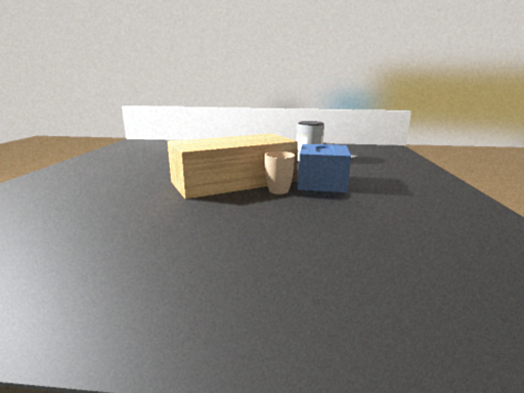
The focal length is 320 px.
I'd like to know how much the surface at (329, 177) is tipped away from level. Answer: 90°
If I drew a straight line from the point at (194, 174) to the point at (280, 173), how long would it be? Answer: 6.6 inches
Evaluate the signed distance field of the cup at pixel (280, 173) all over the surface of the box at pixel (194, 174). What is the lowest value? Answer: 0.3 inches
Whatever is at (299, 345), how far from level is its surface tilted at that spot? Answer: 0°
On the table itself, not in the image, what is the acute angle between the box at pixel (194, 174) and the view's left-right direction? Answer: 27°
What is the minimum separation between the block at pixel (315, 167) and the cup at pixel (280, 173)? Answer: 0.5 inches
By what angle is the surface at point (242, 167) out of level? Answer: 90°
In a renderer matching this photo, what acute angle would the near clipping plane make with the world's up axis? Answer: 20°
